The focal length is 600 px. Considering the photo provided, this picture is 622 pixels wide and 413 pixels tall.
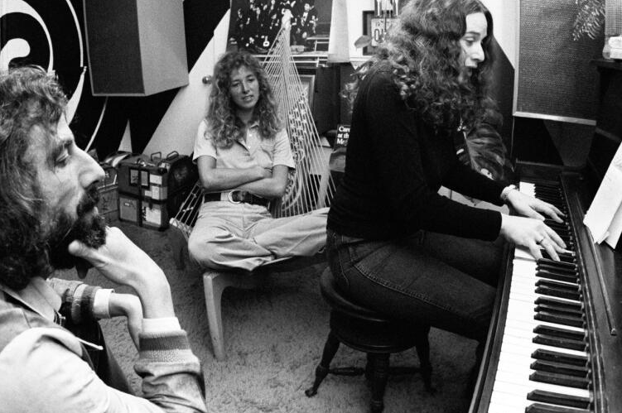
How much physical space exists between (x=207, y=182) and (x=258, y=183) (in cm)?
25

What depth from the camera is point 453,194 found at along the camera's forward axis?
3.07 metres

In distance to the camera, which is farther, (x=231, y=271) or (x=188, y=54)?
(x=188, y=54)

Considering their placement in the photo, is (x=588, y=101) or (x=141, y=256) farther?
(x=588, y=101)

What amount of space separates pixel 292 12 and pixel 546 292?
267 cm

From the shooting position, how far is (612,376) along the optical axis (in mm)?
1059

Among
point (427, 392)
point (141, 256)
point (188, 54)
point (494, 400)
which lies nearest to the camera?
point (494, 400)

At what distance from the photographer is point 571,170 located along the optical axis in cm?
237

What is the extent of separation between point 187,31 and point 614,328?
3.62 metres

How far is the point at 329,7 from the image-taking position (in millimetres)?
3504

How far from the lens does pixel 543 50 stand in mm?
2618

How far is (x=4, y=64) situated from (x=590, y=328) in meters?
3.75

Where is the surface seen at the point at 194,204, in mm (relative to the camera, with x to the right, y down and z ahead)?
(-694, -12, 3581)

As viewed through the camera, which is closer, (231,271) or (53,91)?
(53,91)

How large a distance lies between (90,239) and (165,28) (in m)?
3.00

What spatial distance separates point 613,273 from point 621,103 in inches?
28.2

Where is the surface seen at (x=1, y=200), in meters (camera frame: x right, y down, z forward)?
(-0.55, -0.01, 1.06)

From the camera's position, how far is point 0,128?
42.2 inches

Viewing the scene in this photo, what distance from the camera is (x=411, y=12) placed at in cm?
187

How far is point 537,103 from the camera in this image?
8.83ft

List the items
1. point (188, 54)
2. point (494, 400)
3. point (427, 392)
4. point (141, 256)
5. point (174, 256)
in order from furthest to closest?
point (188, 54) > point (174, 256) > point (427, 392) > point (141, 256) > point (494, 400)

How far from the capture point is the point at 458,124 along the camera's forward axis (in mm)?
1881

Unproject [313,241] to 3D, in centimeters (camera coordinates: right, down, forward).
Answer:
(1, 15, 263)
